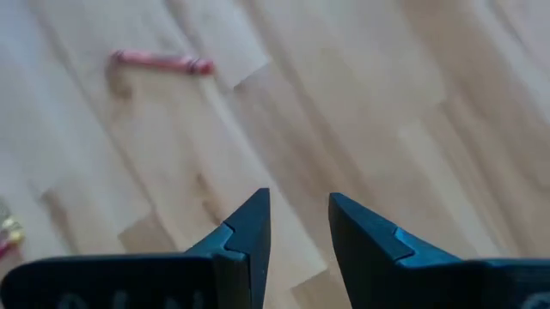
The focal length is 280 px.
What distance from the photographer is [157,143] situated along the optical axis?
212 millimetres

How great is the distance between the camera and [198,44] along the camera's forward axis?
20.5cm

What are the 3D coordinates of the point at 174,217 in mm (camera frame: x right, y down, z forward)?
(-80, 48, 211)

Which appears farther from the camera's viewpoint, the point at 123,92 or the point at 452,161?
the point at 123,92

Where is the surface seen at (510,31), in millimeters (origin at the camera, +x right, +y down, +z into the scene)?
(143, -77, 171)

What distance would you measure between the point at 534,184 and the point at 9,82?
0.399 metres

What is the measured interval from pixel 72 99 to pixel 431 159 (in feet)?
0.900

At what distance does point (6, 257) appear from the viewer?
9.33 inches

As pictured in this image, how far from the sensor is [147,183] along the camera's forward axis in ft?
0.702

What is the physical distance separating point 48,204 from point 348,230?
0.848 ft

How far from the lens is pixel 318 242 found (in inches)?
7.62

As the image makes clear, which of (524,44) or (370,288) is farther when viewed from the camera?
(524,44)

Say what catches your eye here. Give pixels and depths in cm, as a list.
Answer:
- red crayon [161,63]: 20.9 cm

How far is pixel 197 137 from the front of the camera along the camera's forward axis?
0.678 feet

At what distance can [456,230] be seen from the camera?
0.179 metres

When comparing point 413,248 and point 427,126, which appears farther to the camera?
point 427,126

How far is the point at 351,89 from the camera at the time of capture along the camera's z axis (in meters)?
0.188

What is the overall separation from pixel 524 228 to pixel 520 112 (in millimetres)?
73
